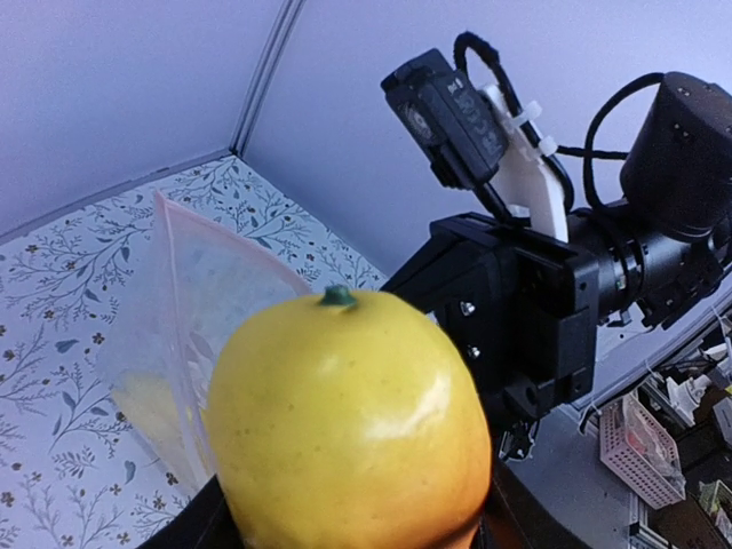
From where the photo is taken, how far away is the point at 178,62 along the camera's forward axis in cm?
55.4

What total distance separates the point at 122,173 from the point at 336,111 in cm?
43.3

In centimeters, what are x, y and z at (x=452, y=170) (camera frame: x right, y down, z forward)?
(3.4, -3.7, 14.0)

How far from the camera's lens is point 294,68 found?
0.740 m

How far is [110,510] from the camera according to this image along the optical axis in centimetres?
29.4

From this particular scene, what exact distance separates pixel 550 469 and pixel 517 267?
0.660 metres

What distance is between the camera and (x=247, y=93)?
0.781m

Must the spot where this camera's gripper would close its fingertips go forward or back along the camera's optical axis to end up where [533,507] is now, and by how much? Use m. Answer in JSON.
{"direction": "back", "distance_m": 0.034}

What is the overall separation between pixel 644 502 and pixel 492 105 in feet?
3.312

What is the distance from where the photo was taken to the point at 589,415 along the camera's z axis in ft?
2.452

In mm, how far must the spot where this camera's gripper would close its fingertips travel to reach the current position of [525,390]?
81

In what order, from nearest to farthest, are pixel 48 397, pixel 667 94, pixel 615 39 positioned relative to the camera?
pixel 667 94
pixel 48 397
pixel 615 39

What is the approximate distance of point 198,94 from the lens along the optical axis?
65.3 cm

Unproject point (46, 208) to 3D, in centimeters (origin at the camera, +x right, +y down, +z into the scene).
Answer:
(-51.7, -9.9, 48.8)

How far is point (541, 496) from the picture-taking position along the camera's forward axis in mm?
552

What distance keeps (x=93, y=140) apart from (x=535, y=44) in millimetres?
734

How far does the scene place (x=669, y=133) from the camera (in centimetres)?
11.9

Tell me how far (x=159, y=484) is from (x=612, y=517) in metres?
0.822

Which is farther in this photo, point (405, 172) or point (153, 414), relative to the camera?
point (405, 172)

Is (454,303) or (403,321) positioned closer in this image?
(403,321)

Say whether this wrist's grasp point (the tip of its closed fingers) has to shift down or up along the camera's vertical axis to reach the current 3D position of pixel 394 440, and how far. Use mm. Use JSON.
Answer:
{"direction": "up", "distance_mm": 26}

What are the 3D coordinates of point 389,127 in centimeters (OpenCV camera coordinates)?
(5.1, -26.7, 70.3)

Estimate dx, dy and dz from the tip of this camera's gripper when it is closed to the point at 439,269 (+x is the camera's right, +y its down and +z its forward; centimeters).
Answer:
(3.1, -5.2, 6.2)

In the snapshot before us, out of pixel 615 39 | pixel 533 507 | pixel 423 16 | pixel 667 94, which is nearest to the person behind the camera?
pixel 533 507

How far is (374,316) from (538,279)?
0.099 m

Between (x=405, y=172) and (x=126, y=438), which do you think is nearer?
(x=126, y=438)

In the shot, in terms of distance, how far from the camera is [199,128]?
724 millimetres
